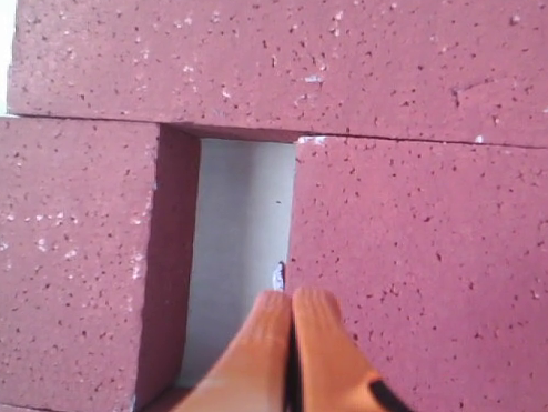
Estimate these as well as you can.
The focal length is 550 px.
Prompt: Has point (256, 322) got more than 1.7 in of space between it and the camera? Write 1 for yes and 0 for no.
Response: 1

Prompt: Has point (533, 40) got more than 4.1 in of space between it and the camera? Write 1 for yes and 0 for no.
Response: 1

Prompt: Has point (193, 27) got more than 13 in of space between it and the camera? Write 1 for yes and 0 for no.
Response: 0

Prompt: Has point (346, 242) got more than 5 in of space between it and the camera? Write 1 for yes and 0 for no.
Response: 1

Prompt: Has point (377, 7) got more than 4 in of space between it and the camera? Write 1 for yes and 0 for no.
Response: 1

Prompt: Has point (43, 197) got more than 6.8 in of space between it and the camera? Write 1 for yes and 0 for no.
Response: 1

